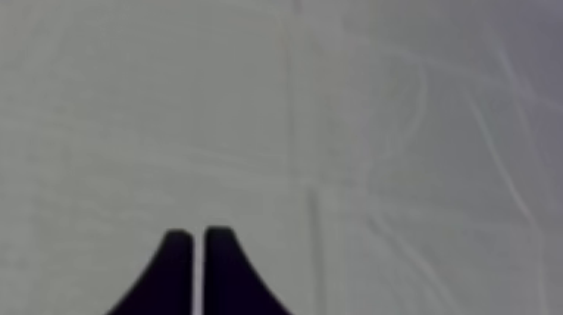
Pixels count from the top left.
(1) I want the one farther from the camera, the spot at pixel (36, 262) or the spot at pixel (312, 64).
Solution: the spot at pixel (312, 64)
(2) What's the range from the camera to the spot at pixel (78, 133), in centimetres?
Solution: about 32.3 cm
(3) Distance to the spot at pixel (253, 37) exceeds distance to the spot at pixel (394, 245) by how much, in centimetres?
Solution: about 8.4 cm
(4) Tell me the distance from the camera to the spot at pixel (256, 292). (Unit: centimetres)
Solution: about 8.8 cm
